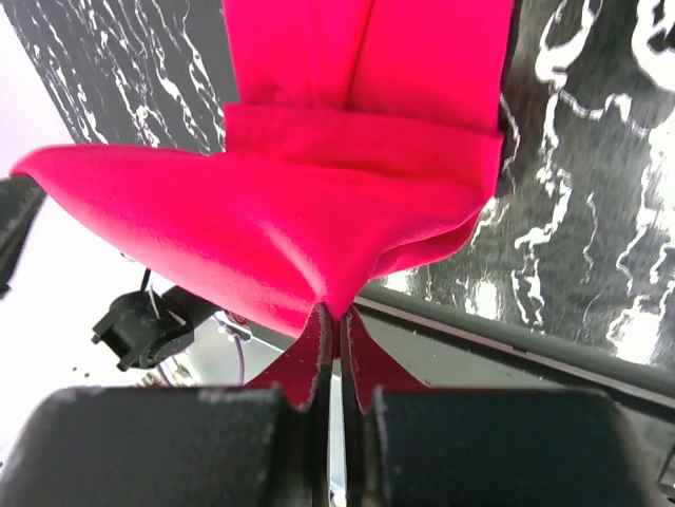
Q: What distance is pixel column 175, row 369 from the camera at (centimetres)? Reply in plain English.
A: Pixel column 175, row 369 has a depth from the camera of 98.7 centimetres.
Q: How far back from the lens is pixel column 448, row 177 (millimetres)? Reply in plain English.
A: In camera coordinates, pixel column 448, row 177 has a depth of 240 millimetres.
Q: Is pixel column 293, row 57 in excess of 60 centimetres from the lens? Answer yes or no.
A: No
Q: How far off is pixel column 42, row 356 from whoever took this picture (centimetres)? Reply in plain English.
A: Pixel column 42, row 356 sits 69.9 centimetres from the camera.
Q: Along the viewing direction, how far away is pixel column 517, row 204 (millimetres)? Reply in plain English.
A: Relative to the camera, pixel column 517, row 204 sits at a depth of 251 millimetres.
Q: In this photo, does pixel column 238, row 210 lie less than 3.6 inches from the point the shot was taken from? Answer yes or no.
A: No
